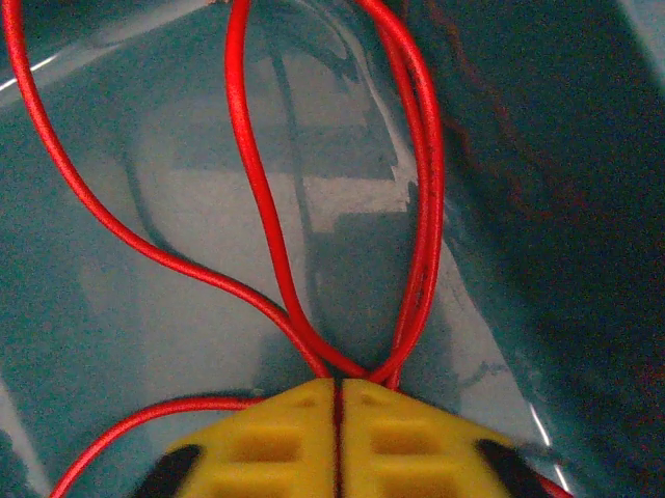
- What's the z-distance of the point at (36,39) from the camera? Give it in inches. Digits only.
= 4.0
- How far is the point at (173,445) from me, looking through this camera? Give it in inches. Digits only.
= 2.5
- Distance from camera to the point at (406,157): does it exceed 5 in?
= Nope
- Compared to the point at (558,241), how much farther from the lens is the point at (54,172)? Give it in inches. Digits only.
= 1.4
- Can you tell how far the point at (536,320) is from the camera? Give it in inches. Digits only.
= 3.7
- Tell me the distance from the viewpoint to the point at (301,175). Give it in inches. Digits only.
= 4.2
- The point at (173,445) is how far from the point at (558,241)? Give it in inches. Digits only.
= 2.9
